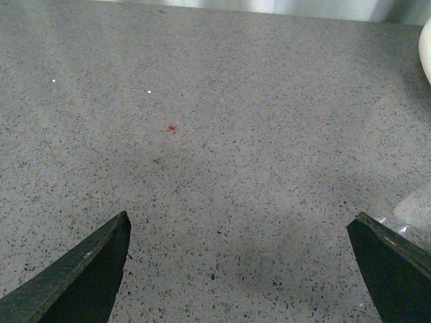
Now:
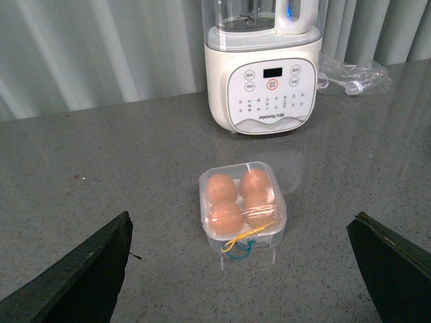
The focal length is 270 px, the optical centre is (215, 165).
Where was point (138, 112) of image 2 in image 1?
[271, 32]
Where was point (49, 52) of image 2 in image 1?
out of view
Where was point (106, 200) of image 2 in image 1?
[224, 201]
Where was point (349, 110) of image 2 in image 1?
out of view
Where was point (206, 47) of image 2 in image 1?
out of view
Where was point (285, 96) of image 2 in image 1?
out of view
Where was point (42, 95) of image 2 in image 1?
out of view
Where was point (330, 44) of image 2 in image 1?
out of view
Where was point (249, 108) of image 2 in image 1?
out of view
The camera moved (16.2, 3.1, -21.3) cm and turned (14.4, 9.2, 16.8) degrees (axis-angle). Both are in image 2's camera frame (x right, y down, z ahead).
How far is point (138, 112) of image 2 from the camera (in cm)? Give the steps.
Match in image 1: (271, 32)
Lens distortion: small
Corrected for the turn = (271, 32) rotated by (-14.4, -9.2, -16.8) degrees = (197, 105)
Parallax in x = 197 − 138 = 59 px
Pixels from centre = 197 − 215 = -18 px
Depth = (focal length × move right − pixels from centre × move ahead) ÷ parallax = (270 × 16.2 − (-18) × (-21.3)) ÷ 59 = (4374 − 383.4) ÷ 59 = 3990.6 ÷ 59 = 67.6 cm
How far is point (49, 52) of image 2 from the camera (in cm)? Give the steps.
Match in image 1: out of view, so can't triangulate
Depth by eye ≈ 60.8 cm
